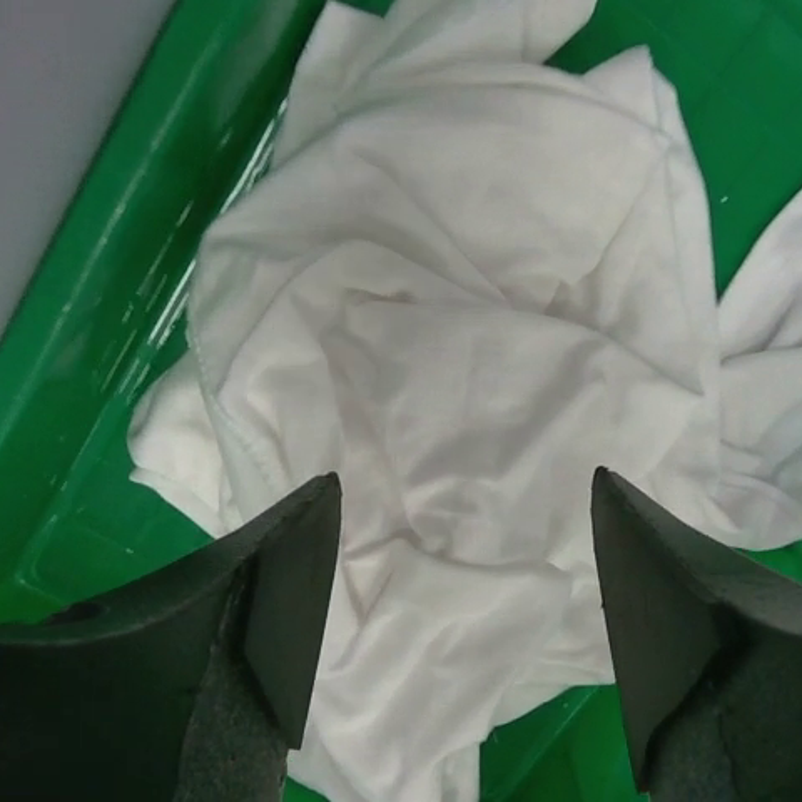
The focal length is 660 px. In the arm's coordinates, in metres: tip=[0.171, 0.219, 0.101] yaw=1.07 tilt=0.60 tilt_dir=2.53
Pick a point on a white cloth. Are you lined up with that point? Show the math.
White cloth: at (455, 309)
Spot straight below the gripper: (452, 425)
Offset right in the image ≈ 0.001 m
Offset up in the image ≈ 0.033 m
Image right, in the arm's axes = (cos(yaw), sin(yaw)) = (cos(1.07), sin(1.07)) = (0.480, 0.877)
Image up, in the arm's axes = (-sin(yaw), cos(yaw)) = (-0.877, 0.480)
Move = offset right × image right + offset up × image up = 0.001 × (0.480, 0.877) + 0.033 × (-0.877, 0.480) = (-0.028, 0.017) m
Target = tip + move = (0.171, 0.219) + (-0.028, 0.017) = (0.143, 0.236) m
Distance to move = √((-0.028)² + 0.017²) = 0.033 m
Lined up (within 0.02 m)? 0.033 ≥ 0.02, so no
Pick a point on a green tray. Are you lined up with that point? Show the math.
Green tray: at (39, 518)
Spot straight below the gripper: (452, 425)
Offset right in the image ≈ -0.137 m
Offset up in the image ≈ -0.037 m
Image right, in the arm's axes = (cos(yaw), sin(yaw)) = (cos(1.07), sin(1.07)) = (0.480, 0.877)
Image up, in the arm's axes = (-sin(yaw), cos(yaw)) = (-0.877, 0.480)
Move = offset right × image right + offset up × image up = -0.137 × (0.480, 0.877) + (-0.037) × (-0.877, 0.480) = (-0.033, -0.138) m
Target = tip + move = (0.171, 0.219) + (-0.033, -0.138) = (0.138, 0.081) m
Distance to move = √((-0.033)² + (-0.138)²) = 0.142 m
Lined up (within 0.02 m)? 0.142 ≥ 0.02, so no
